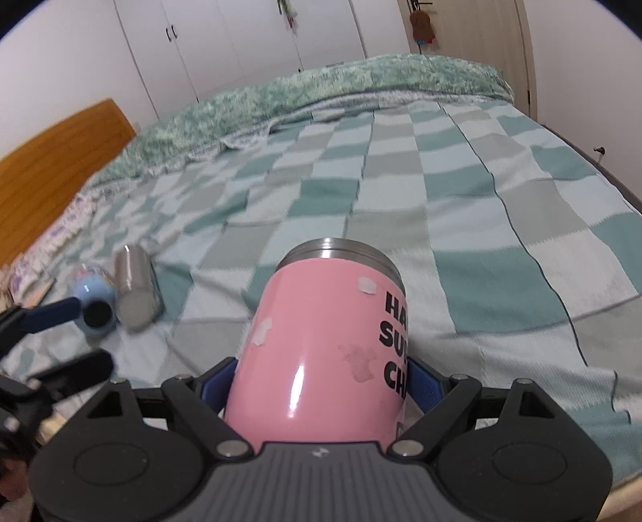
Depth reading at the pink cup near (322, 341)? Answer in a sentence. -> Seen from the camera, the pink cup near (322, 341) lies at a depth of 0.100m.
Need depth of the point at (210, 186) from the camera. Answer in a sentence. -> The range from the camera to the point at (210, 186) is 0.642m.
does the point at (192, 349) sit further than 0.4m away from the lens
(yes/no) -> No.
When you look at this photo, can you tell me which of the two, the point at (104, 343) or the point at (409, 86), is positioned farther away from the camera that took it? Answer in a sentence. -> Of the point at (104, 343) and the point at (409, 86), the one sitting further away is the point at (409, 86).
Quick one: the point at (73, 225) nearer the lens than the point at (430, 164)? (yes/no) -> No.
